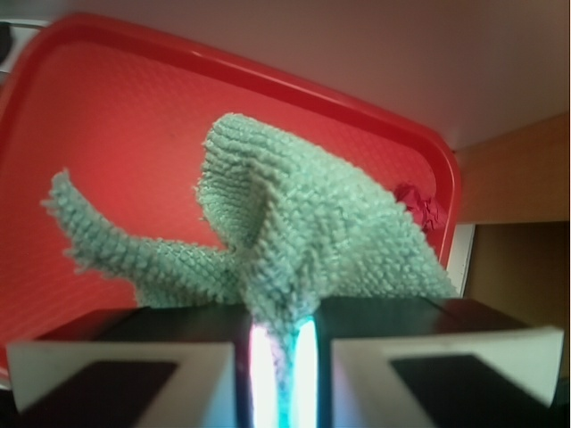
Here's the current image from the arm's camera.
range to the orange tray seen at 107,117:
0.244 m
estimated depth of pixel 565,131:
0.180 m
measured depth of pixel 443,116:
0.247 m
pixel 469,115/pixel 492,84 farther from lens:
pixel 469,115
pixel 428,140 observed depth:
0.268 m
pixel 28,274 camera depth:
0.228 m
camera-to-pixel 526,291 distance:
0.233 m
